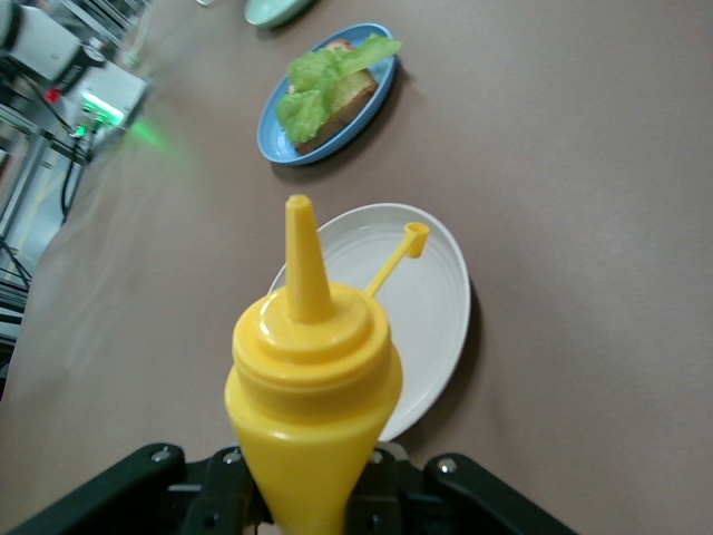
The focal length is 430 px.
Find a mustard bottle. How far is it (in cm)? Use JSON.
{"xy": [313, 387], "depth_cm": 8.9}
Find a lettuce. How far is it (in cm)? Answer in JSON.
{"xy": [303, 108], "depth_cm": 49.0}
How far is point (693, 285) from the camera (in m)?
0.232
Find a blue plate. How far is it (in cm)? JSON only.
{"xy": [275, 147], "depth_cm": 52.0}
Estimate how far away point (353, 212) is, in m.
0.374
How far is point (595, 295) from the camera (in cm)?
25.8
